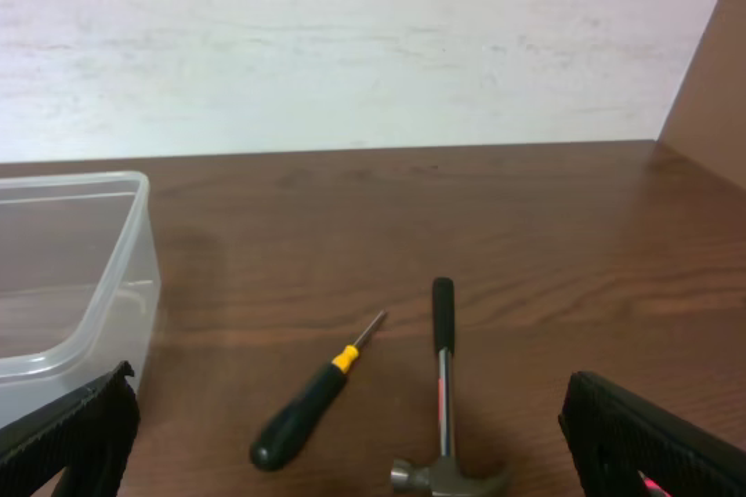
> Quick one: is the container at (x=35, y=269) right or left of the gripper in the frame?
left
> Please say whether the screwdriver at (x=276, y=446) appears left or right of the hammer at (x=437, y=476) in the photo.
left
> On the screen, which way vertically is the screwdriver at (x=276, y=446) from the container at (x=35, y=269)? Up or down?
down
